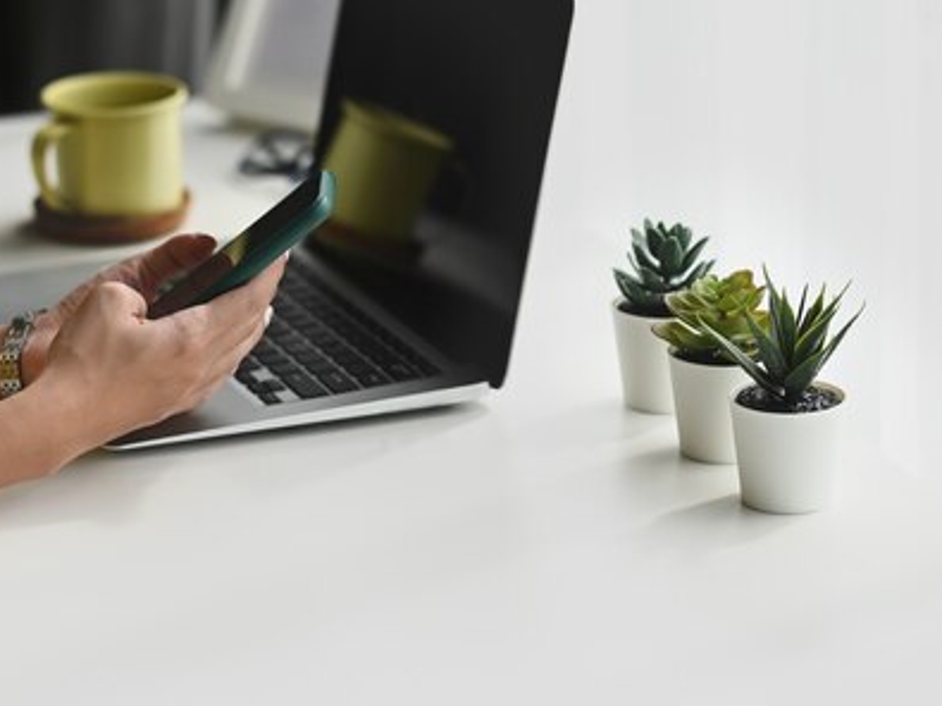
Operator: Give me the direct distance from the point at x=437, y=525 to the wooden coaster at x=106, y=225.
A. 0.21 m
B. 0.92 m
C. 0.44 m
D. 1.92 m
Robot: C.
Operator: depth from camera for the yellow ceramic mug at x=110, y=144
A. 1.93 m
B. 3.29 m
Robot: A.
Operator: i need the depth for the teal smartphone
A. 1.61 m
B. 0.83 m
C. 3.14 m
D. 0.43 m
Robot: A.
Operator: what is distance of the laptop to the camera
A. 1.72 m
B. 1.10 m
Robot: A.
Operator: Which has more distance from the camera: the wooden coaster or the point at x=587, y=425?
A. the point at x=587, y=425
B. the wooden coaster
Robot: B.
Operator: The point at x=437, y=525 is how far from the camera?
A. 5.22 m
B. 1.55 m
C. 2.85 m
D. 0.84 m
Robot: B.
